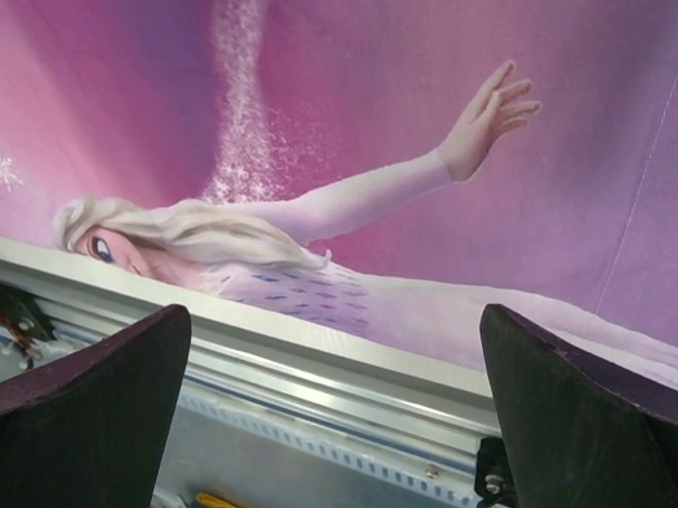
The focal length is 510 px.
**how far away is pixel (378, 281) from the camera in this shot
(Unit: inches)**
Around 9.8 inches

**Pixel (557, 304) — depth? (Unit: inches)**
Around 8.3 inches

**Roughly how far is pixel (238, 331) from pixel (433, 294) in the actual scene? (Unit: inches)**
Around 6.6 inches

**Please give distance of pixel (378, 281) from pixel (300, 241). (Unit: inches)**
Around 1.7 inches

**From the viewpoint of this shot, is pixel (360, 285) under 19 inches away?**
Yes

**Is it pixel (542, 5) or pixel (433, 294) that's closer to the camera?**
Pixel (542, 5)

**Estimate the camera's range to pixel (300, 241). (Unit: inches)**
Around 10.0 inches

